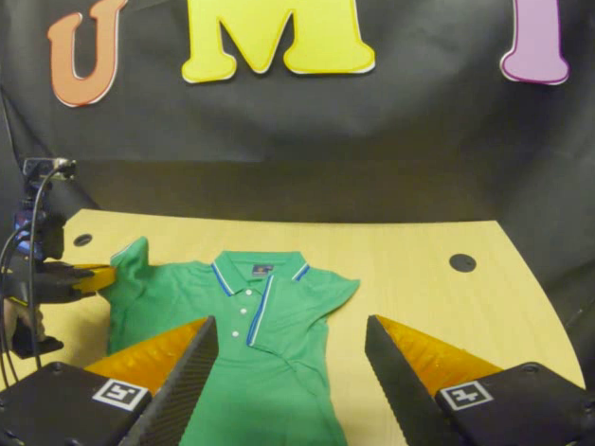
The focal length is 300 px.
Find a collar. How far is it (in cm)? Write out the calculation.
Pixel: (235, 264)
Edges: (215, 276), (302, 256)
Size in the image = sqrt((302 - 215)**2 + (276 - 256)**2) = 89 px
Actual size ~ 15.9 cm
Distance from the camera = focal length * actual size / size in the image = 300 * 15.9 / 89 = 53.6 cm
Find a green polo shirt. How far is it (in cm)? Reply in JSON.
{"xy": [268, 397], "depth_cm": 28.8}
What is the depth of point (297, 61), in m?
0.457
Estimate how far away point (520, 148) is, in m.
0.450
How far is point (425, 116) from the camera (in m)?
0.459
